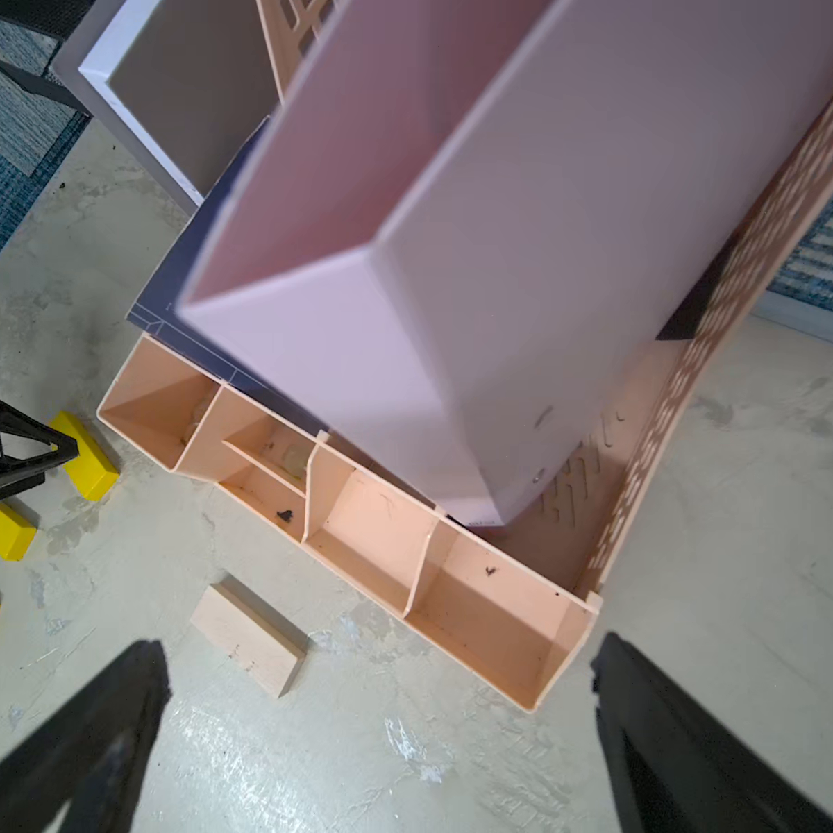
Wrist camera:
### Give your best guess for how wide the pale wood block is. Answer in cm.
approx. 3.4 cm

### Let me know the length of the pale wood block. Answer in cm.
approx. 8.9 cm

